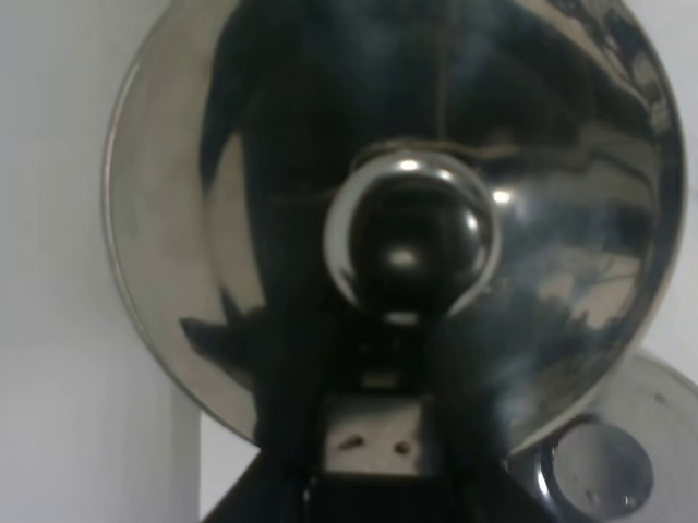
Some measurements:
Question: Can you tell how far the spot at (680, 27) is from the camera?
Answer: Around 22.7 centimeters.

Question: Can you tell how far the spot at (1, 293) is from the camera?
Answer: Around 38.6 centimeters.

Question: Can you tell how far the spot at (85, 218) is from the camera?
Answer: Around 36.6 centimeters.

Question: Can you tell how far the spot at (453, 474) is from the camera?
Answer: Around 9.4 centimeters.

Question: Can you tell how far the spot at (16, 387) is from the camera?
Answer: Around 39.5 centimeters.

Question: Can you tell how far the spot at (103, 479) is from the camera?
Answer: Around 36.8 centimeters.

Question: Tell me how far it is between the spot at (81, 462) and the spot at (16, 387).
Answer: Around 6.2 centimeters.

